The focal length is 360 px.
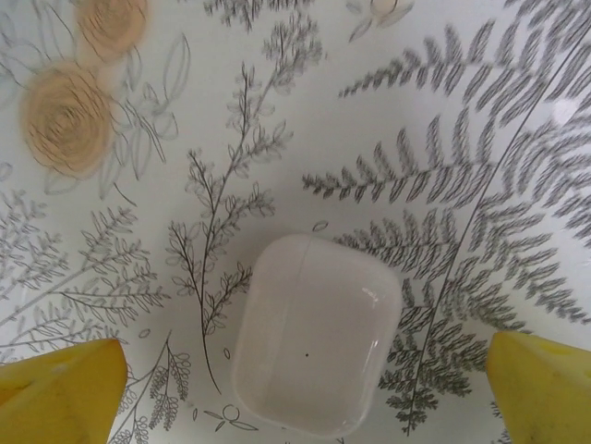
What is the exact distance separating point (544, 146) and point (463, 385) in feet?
0.248

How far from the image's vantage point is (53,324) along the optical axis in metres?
0.146

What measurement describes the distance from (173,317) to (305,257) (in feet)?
0.184

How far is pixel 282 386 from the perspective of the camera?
12.7cm

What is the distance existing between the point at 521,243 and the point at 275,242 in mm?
74

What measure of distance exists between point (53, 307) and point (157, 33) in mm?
114

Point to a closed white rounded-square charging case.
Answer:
(317, 333)

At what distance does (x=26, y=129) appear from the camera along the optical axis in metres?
0.135

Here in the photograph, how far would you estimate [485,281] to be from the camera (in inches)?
4.22

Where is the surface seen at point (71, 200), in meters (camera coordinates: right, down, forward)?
(-0.086, -0.008, 0.136)

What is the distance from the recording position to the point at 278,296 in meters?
0.122

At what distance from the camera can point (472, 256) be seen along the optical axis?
0.351 feet

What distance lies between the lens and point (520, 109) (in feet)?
0.324

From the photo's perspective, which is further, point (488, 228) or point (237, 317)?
point (237, 317)

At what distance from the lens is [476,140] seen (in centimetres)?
10.2

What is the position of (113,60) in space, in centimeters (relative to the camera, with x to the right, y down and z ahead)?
(-6.4, -5.6, 12.4)

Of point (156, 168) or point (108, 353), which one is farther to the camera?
point (156, 168)

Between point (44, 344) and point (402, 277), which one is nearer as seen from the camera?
point (402, 277)
